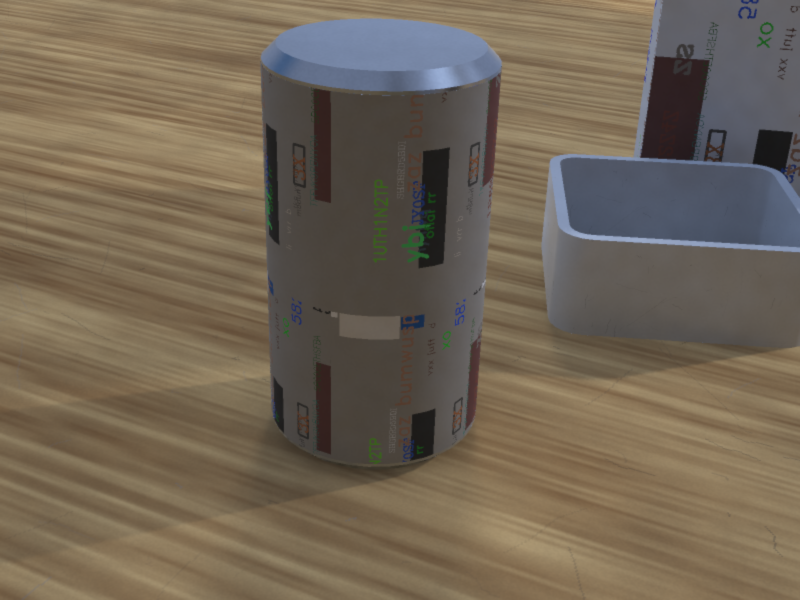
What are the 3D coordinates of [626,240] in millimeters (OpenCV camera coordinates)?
(82, -21, 378)

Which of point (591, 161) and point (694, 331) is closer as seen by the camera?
point (694, 331)

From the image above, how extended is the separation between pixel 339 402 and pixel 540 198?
9.62 inches

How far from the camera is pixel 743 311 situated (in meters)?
0.386

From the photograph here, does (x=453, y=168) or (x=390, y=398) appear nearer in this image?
(x=453, y=168)

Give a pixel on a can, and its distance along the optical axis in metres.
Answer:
[377,234], 0.277 metres

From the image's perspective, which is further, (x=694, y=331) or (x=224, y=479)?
(x=694, y=331)

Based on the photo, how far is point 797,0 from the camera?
43.3 cm

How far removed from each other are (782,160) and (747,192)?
0.024m

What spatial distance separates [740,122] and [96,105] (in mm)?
374

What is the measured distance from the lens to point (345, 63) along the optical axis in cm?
26.6

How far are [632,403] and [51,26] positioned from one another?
0.613 m

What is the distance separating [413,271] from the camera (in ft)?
0.932

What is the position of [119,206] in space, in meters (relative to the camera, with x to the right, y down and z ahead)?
(-0.131, -0.044, 0.492)

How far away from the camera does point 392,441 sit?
308 mm

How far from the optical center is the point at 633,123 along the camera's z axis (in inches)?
24.76

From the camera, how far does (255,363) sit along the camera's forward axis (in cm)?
37.0

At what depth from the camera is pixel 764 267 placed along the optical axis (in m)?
0.377
